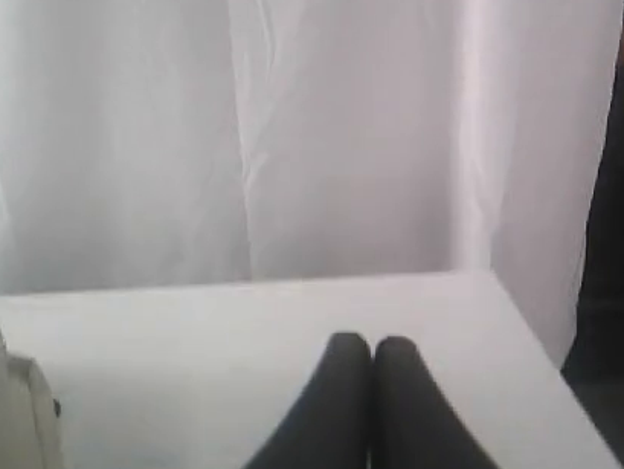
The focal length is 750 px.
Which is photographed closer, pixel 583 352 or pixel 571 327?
pixel 571 327

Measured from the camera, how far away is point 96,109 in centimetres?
76.0

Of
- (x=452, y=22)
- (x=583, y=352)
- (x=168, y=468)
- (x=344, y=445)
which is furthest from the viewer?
(x=583, y=352)

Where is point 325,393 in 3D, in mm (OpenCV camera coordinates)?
(2, 20, 97)

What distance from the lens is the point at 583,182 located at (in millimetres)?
849

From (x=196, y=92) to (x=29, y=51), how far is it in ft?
0.512

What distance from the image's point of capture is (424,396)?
0.317 feet

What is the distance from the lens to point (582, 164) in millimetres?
838

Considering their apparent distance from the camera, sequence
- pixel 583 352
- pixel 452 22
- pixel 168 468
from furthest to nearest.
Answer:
pixel 583 352 → pixel 452 22 → pixel 168 468

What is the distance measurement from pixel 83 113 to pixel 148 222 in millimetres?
131

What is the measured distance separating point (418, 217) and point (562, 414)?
32.0 centimetres

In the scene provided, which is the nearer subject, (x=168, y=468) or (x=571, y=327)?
(x=168, y=468)

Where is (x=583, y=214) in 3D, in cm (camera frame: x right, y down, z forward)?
(32.1, -2.3, 87.0)

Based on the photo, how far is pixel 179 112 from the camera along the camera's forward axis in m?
0.768

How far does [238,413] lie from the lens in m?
0.610

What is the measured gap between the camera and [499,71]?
770 mm

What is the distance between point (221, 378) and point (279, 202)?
23.4cm

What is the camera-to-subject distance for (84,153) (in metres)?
0.779

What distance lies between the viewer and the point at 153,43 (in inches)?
29.07

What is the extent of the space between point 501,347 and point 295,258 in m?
0.270

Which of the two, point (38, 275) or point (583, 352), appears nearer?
point (38, 275)

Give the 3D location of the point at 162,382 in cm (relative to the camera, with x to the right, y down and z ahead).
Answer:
(-12.4, 12.3, 65.1)

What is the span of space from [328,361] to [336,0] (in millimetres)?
682
